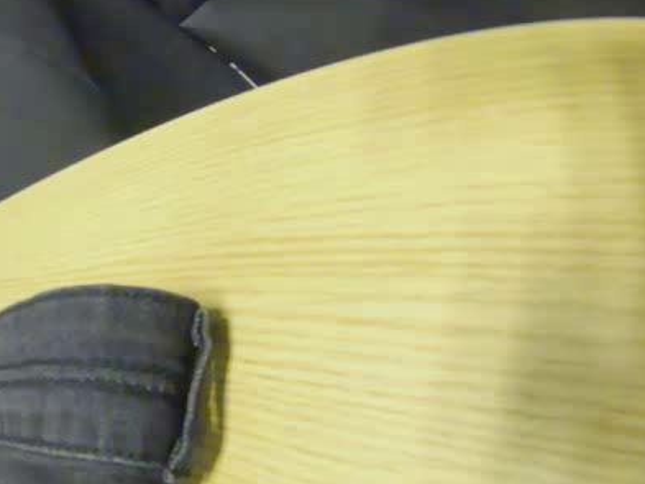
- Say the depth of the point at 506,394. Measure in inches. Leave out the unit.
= 3.9
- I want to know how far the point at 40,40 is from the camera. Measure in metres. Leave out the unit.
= 0.451
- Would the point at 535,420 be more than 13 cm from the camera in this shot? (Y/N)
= N.
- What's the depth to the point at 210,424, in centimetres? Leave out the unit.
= 13.5
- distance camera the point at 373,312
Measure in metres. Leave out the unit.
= 0.123
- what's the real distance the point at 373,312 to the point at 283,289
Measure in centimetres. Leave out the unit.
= 2.8
